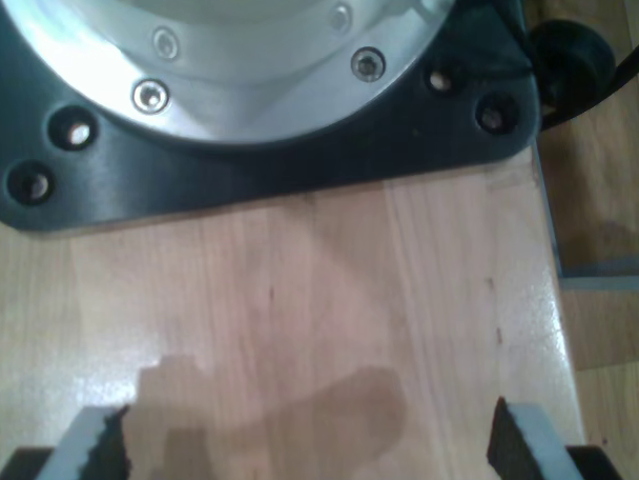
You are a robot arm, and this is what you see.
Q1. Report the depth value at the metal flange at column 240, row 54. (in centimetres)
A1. 11.3

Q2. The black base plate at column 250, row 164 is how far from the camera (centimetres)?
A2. 15.4

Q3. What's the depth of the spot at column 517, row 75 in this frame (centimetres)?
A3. 17.2

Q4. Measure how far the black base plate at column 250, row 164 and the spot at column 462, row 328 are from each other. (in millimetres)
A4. 72

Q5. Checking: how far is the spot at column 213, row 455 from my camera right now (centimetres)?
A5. 16.9

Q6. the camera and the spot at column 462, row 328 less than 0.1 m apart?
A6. No.

